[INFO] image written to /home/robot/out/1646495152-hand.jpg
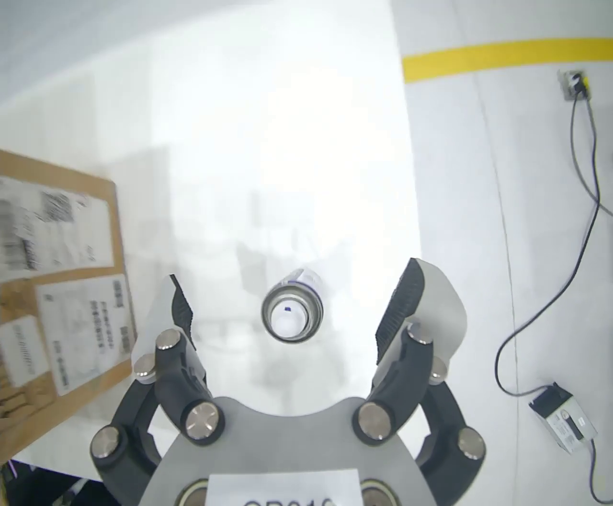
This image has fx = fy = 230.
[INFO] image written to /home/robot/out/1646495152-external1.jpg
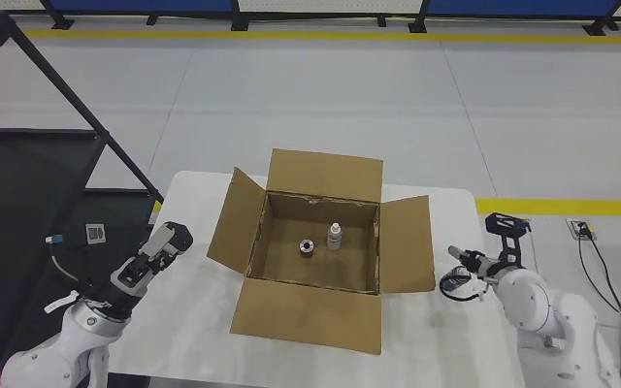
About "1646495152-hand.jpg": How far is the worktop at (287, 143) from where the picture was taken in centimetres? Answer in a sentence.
The worktop at (287, 143) sits about 24.0 cm away.
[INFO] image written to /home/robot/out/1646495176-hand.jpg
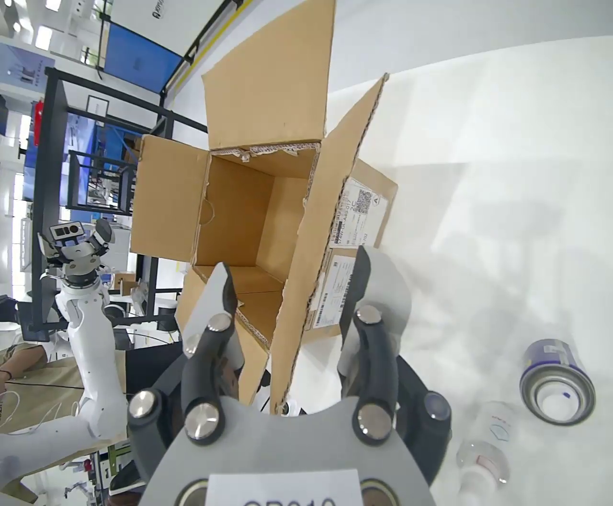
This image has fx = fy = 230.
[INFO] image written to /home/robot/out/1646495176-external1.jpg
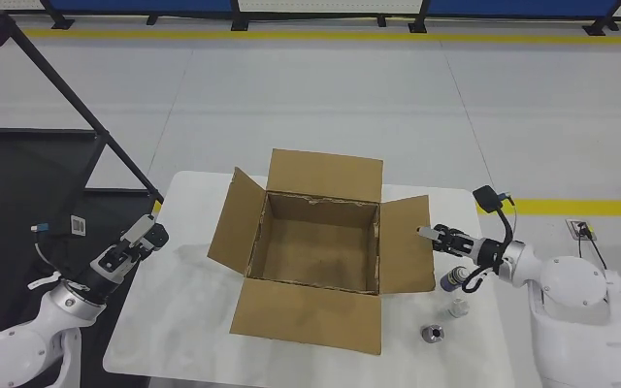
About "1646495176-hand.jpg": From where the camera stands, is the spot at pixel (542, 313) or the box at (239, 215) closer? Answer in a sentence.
The closer one is the spot at pixel (542, 313).
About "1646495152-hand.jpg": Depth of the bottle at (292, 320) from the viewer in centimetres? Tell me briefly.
Roughly 14.0 cm from the viewpoint.
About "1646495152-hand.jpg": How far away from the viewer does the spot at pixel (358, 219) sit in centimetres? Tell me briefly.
Approximately 23.8 cm.
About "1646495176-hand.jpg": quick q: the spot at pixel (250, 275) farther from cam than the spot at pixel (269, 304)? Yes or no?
yes
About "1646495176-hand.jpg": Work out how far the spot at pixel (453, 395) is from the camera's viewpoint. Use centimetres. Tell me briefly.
Depth: 25.7 cm.
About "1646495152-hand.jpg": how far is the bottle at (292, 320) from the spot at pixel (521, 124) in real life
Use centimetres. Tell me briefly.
Straight line: 99.8 cm.
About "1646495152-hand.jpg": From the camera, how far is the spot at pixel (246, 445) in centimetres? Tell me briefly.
5.5 cm, roughly.
